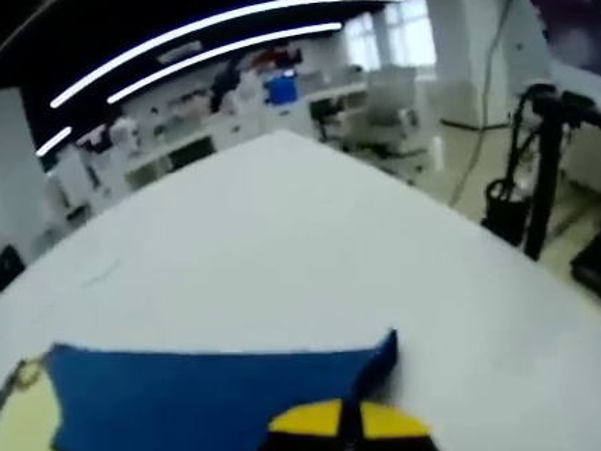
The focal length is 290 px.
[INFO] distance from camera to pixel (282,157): 0.7 m
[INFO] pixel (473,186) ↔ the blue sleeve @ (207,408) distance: 2.3 m
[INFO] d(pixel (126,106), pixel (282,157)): 6.7 m
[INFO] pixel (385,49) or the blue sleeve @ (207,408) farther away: Pixel (385,49)
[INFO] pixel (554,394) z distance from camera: 0.1 m
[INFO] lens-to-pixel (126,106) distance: 5.4 m
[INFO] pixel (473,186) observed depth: 1.9 m
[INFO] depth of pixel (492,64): 2.8 m
